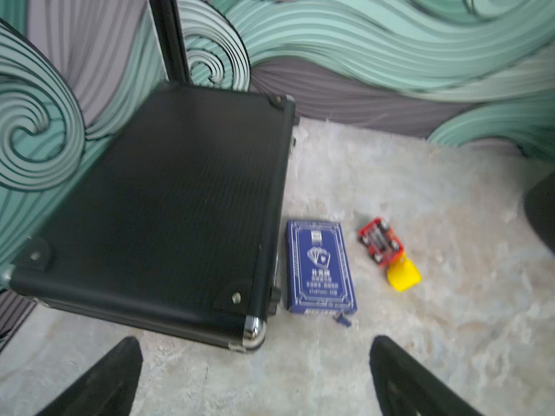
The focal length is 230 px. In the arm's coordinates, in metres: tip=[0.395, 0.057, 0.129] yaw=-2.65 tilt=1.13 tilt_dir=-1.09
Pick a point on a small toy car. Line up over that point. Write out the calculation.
Small toy car: at (378, 236)
Going straight down, the gripper lands at: (253, 375)
Gap right in the image ≈ 0.132 m
Gap up in the image ≈ 0.114 m
Image right, in the arm's axes = (cos(yaw), sin(yaw)) = (cos(-2.65), sin(-2.65)) = (-0.882, -0.472)
Image up, in the arm's axes = (-sin(yaw), cos(yaw)) = (0.472, -0.882)
Move = gap right × image right + gap up × image up = 0.132 × (-0.882, -0.472) + 0.114 × (0.472, -0.882) = (-0.063, -0.163) m
New position = tip + move = (0.395, 0.057) + (-0.063, -0.163) = (0.332, -0.106) m
Length of the move = √((-0.063)² + (-0.163)²) = 0.175 m
Lined up before moving (within 0.02 m)? 0.175 ≥ 0.02, so no
